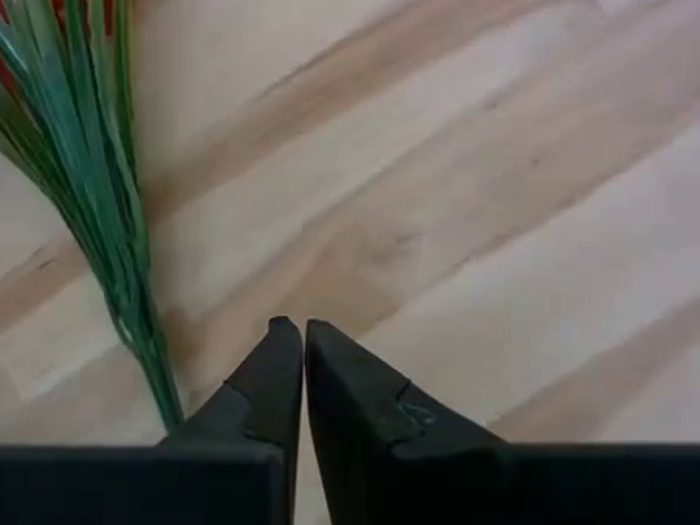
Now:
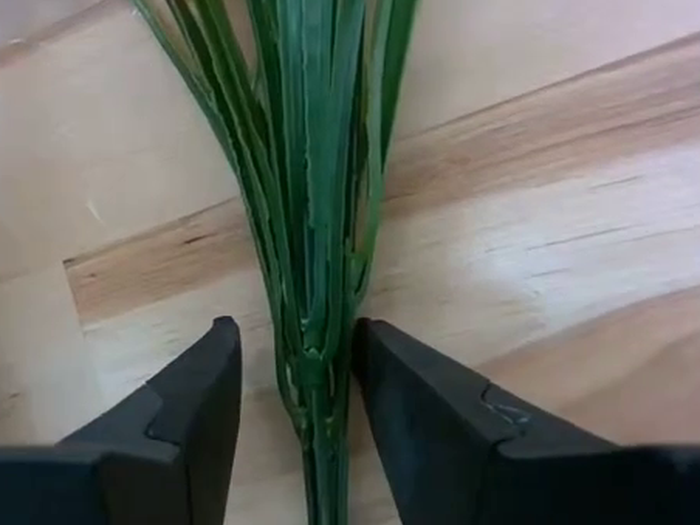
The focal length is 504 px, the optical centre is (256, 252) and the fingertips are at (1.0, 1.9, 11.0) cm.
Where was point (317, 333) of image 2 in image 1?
[125, 293]
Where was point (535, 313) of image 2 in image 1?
[252, 252]
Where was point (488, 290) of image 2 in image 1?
[223, 246]
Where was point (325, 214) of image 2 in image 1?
[108, 224]
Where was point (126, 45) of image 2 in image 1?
out of view
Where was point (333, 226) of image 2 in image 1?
[116, 229]
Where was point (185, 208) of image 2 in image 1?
[33, 246]
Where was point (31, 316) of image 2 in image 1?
out of view
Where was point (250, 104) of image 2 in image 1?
[47, 167]
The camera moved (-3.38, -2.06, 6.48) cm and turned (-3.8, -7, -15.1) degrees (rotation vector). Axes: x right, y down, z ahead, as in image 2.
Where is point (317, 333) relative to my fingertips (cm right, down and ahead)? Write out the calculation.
Same point in image 1: (125, 293)
Lens distortion: small
Corrected for the turn = (125, 293) rotated by (3.8, 7, 15.1) degrees = (187, 233)
Parallax in x = 187 - 317 = -130 px
Pixels from centre = 187 - 256 = -69 px
Depth = (focal length × move right - pixels from centre × move ahead) / parallax = (504 × (-3.38) - (-69) × 6.48) / (-130) = (-1703.52 - (-447.12)) / (-130) = -1256.4 / (-130) = 9.7 cm
Right of the camera = (x - centre x) × depth / focal length = (317 - 256) × 9.7 / 504 = 1.2 cm
Down from the camera = (y - centre y) × depth / focal length = (333 - 252) × 9.7 / 504 = 1.6 cm
Offset = (right, down, depth) - fingertips = (1.2, 1.6, 9.7) - (1.0, 1.9, 11.0) = (0.2, -0.3, -1.3) cm
Between the fingers? yes
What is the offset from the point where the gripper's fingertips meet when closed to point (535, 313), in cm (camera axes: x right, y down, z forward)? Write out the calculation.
Same point in image 1: (252, 252)
Lens distortion: small
Corrected for the turn = (252, 252) rotated by (3.8, 7, 15.1) degrees = (318, 226)
Parallax in x = 318 - 535 = -217 px
Pixels from centre = 318 - 256 = 62 px
Depth = (focal length × move right - pixels from centre × move ahead) / parallax = (504 × (-3.38) - 62 × 6.48) / (-217) = (-1703.52 - 401.76) / (-217) = -2105.28 / (-217) = 9.7 cm
Right of the camera = (x - centre x) × depth / focal length = (535 - 256) × 9.7 / 504 = 5.4 cm
Down from the camera = (y - centre y) × depth / focal length = (313 - 252) × 9.7 / 504 = 1.2 cm
Offset = (right, down, depth) - fingertips = (5.4, 1.2, 9.7) - (1.0, 1.9, 11.0) = (4.4, -0.7, -1.3) cm
Between the fingers? maybe
